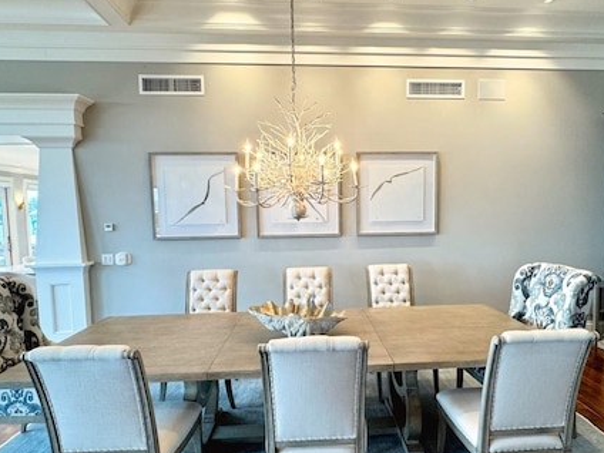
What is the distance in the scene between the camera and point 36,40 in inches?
160

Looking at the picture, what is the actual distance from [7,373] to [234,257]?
7.45ft

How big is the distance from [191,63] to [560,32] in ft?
12.1

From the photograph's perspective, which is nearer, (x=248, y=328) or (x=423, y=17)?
(x=248, y=328)

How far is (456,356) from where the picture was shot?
2015 millimetres

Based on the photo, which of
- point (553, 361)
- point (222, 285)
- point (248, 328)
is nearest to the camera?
point (553, 361)

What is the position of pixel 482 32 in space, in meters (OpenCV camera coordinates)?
(1.81, -1.93, 4.03)

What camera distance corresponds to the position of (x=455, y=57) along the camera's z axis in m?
4.10

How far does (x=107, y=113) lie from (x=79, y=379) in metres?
3.12

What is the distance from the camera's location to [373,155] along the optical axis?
13.5 ft

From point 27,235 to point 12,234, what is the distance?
53cm

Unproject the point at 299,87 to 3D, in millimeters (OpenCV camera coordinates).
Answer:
(1, -1357, 4120)

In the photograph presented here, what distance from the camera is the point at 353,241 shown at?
4195 millimetres

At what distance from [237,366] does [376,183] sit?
263 centimetres

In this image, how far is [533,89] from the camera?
13.6ft

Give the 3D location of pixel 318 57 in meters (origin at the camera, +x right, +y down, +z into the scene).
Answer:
(0.18, -1.64, 4.08)

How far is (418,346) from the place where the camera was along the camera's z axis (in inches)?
85.8

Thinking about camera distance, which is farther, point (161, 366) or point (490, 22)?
point (490, 22)

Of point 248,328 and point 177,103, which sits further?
point 177,103

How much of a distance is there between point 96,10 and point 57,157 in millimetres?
1347

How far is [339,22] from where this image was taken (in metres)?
3.98

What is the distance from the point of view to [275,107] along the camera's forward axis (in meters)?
4.12

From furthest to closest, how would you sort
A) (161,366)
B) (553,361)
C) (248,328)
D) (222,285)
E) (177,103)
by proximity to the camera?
1. (177,103)
2. (222,285)
3. (248,328)
4. (161,366)
5. (553,361)
